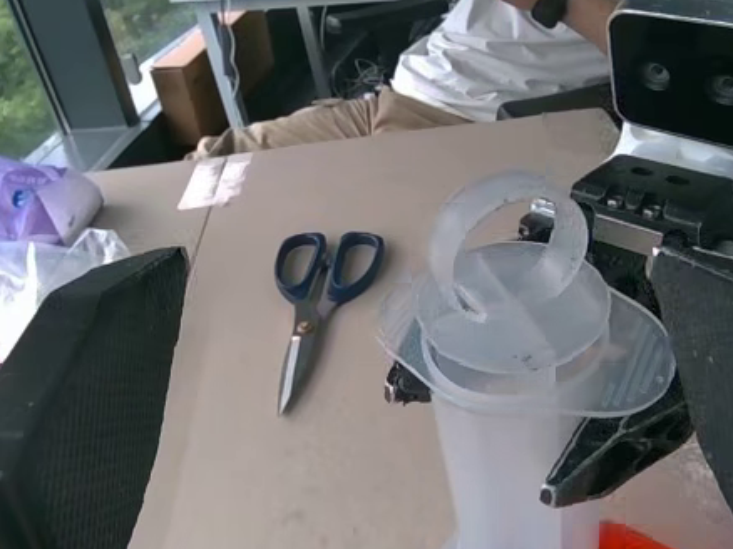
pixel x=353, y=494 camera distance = 32.9 cm
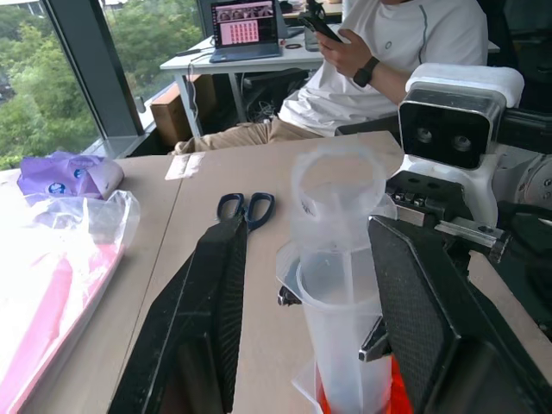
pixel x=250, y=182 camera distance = 53.1 cm
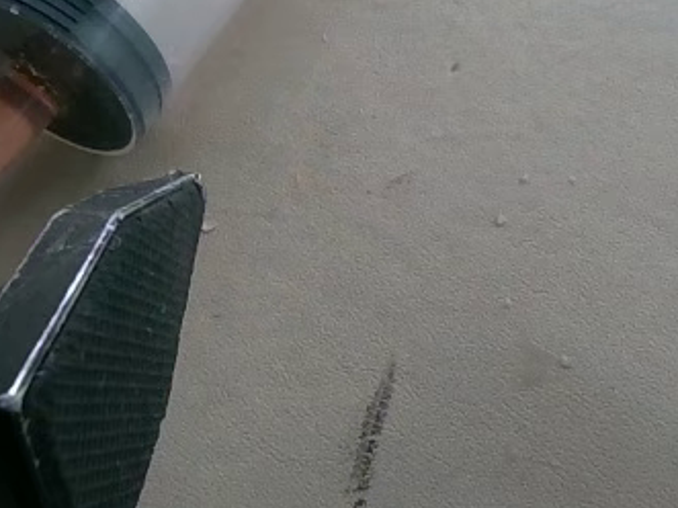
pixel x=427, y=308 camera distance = 13.3 cm
